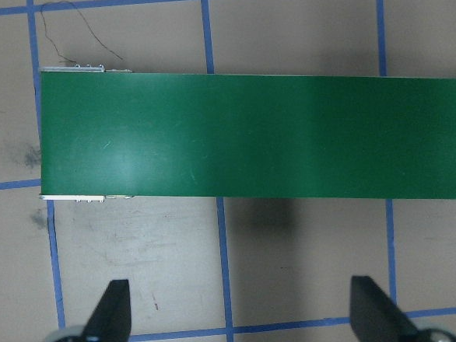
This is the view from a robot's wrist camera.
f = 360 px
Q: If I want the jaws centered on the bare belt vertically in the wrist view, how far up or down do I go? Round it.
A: 5 cm up
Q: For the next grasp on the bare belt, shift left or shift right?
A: right
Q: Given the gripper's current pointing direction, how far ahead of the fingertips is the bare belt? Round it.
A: roughly 29 cm
